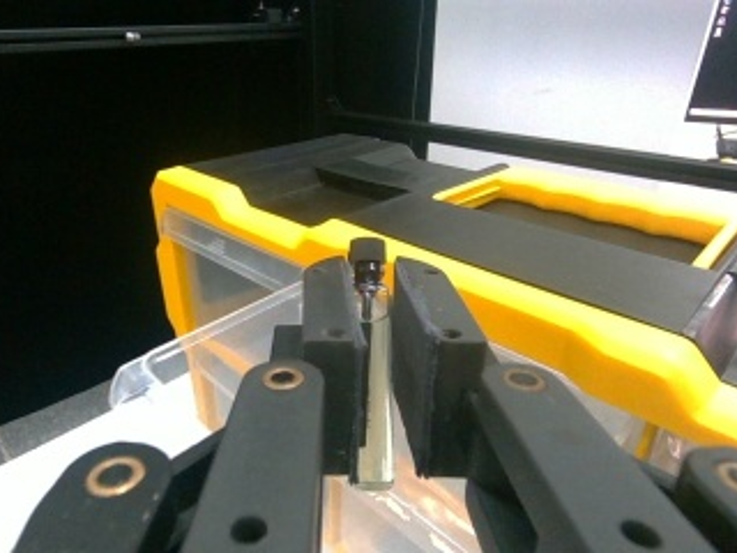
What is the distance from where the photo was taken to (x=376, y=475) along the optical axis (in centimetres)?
8.4

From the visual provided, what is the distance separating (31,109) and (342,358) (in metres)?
1.16

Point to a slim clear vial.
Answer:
(371,390)

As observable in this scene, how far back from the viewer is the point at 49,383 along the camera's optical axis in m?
1.24

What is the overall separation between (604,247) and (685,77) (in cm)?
139.5

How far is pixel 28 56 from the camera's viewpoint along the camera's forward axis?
91.3 centimetres

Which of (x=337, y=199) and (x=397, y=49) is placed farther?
(x=397, y=49)

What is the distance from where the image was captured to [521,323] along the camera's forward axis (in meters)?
0.15

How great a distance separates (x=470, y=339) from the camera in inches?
3.05

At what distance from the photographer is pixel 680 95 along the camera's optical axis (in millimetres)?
1315

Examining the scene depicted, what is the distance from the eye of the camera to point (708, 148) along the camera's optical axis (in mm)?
1332

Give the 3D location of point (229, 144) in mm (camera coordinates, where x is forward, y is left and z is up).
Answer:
(1333, 381, 361)

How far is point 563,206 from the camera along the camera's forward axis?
0.841ft

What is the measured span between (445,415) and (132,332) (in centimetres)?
144.5

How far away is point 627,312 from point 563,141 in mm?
937

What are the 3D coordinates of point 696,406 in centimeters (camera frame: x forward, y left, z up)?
(12.1, -7.4, -3.0)

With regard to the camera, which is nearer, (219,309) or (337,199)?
(337,199)

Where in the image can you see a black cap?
(367, 254)

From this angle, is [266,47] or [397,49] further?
[397,49]
